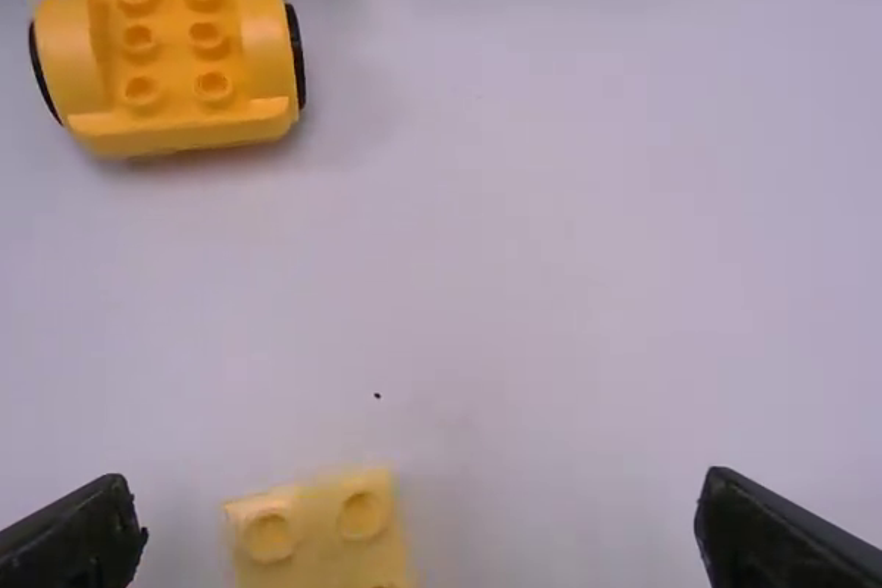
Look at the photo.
Q: From the end effector's own viewpoint, up or down to point at the loose yellow block?
A) down
B) up
A: A
Q: How much left-right adjustment before the fingers are lined up with the loose yellow block?
A: Left 1.6 centimetres.
